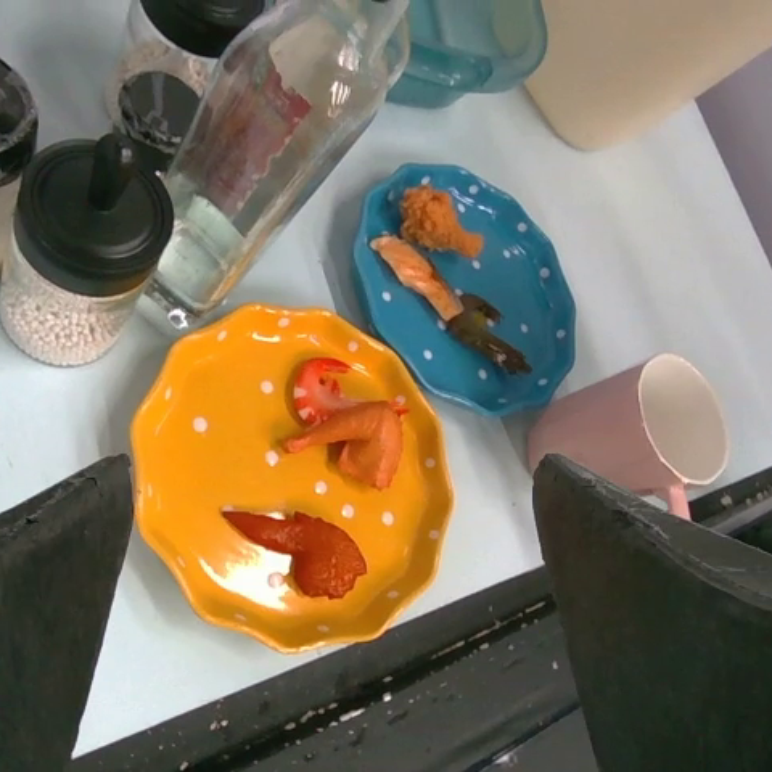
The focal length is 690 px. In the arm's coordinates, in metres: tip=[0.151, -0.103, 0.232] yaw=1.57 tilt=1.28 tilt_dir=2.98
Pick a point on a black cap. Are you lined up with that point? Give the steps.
Black cap: at (94, 205)
Spot straight below the gripper: (117, 578)
Offset right in the image ≈ -0.045 m
Offset up in the image ≈ 0.132 m
Image right, in the arm's axes = (cos(yaw), sin(yaw)) = (cos(1.57), sin(1.57)) = (0.001, 1.000)
Image up, in the arm's axes = (-sin(yaw), cos(yaw)) = (-1.000, 0.001)
Move = offset right · image right + offset up · image up = -0.045 · (0.001, 1.000) + 0.132 · (-1.000, 0.001) = (-0.132, -0.045) m
Goal = tip + move = (0.151, -0.103) + (-0.132, -0.045) = (0.019, -0.148) m
Length of the move = √((-0.132)² + (-0.045)²) = 0.139 m
Lined up (within 0.02 m)? 0.139 ≥ 0.02, so no
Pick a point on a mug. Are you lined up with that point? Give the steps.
Mug: at (637, 427)
Spot straight below the gripper: (117, 578)
Offset right in the image ≈ 0.270 m
Offset up in the image ≈ 0.087 m
Image right, in the arm's axes = (cos(yaw), sin(yaw)) = (cos(1.57), sin(1.57)) = (0.001, 1.000)
Image up, in the arm's axes = (-sin(yaw), cos(yaw)) = (-1.000, 0.001)
Move = offset right · image right + offset up · image up = 0.270 · (0.001, 1.000) + 0.087 · (-1.000, 0.001) = (-0.087, 0.270) m
Goal = tip + move = (0.151, -0.103) + (-0.087, 0.270) = (0.064, 0.167) m
Length of the move = √((-0.087)² + 0.270²) = 0.284 m
Lined up (within 0.02 m)? 0.284 ≥ 0.02, so no
